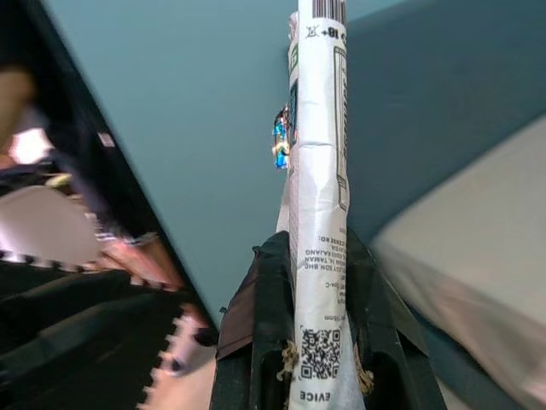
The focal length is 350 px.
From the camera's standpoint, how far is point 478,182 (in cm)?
85.7

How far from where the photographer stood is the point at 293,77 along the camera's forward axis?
8.2cm

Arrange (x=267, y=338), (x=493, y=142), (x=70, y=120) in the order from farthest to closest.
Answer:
(x=493, y=142)
(x=70, y=120)
(x=267, y=338)

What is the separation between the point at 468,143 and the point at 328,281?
999 millimetres

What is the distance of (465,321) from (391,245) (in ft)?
0.76

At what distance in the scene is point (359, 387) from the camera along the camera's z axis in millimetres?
65

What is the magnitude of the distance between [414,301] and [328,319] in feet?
2.43

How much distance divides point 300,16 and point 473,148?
99.8 cm

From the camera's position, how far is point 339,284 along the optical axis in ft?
0.23

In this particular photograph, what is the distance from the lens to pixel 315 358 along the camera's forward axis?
6.6cm

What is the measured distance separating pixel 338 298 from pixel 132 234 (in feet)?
2.80

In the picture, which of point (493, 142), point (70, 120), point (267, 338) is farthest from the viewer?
point (493, 142)

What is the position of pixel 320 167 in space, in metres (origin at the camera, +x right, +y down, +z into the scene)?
(0.010, -0.008, 0.074)

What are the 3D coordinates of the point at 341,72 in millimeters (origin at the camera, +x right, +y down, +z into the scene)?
(15, -30, 79)

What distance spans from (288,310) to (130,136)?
724 millimetres

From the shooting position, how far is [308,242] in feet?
0.24

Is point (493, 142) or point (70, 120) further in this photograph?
point (493, 142)

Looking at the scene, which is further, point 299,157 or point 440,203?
point 440,203

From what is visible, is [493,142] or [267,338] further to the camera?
[493,142]

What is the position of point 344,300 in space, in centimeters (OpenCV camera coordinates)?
(1.4, 2.0, 7.1)

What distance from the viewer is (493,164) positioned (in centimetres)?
89.8

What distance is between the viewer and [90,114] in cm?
69.7

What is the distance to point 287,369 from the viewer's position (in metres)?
0.06
